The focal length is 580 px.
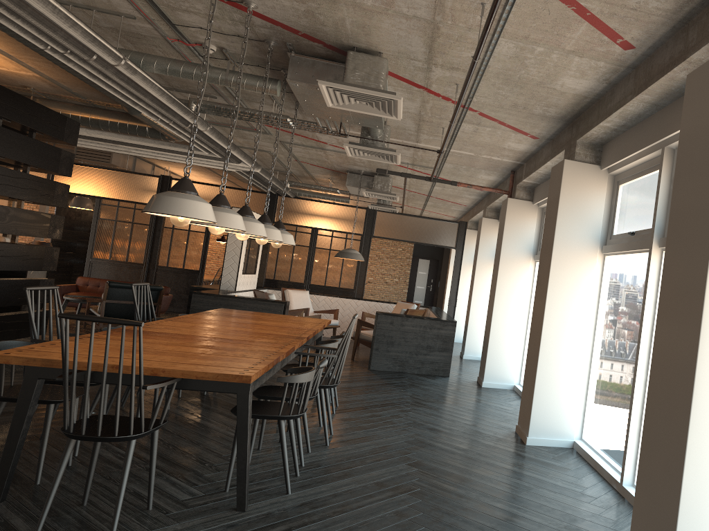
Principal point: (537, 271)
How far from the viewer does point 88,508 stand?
297cm

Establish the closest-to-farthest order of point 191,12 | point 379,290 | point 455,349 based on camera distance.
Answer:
1. point 191,12
2. point 455,349
3. point 379,290

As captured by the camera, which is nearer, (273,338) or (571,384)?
(273,338)

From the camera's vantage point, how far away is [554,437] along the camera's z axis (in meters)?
5.35

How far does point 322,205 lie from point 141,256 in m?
4.02

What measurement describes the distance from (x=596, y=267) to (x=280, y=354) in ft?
9.51

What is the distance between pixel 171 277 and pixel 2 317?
652 cm

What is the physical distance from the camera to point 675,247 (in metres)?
2.97

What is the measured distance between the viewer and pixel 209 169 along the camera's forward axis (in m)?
12.1

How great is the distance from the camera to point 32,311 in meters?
3.64

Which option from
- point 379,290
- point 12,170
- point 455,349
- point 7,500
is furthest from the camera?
point 379,290

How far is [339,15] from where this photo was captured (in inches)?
155

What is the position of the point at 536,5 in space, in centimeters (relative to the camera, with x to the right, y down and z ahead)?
(-1, -159, 344)

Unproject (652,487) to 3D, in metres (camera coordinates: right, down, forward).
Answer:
(0.58, 1.08, 2.86)

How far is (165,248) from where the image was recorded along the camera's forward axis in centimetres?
1228

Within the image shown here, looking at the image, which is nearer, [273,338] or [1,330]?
[273,338]

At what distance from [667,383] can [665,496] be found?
526 mm

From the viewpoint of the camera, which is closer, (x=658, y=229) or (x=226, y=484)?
(x=226, y=484)

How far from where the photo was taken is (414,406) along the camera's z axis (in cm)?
624

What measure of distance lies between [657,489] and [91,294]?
11088 mm

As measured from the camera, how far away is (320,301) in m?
11.3

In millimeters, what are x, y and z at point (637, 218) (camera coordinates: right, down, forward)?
(861, -458, 4960)

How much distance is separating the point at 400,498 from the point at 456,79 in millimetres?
3304
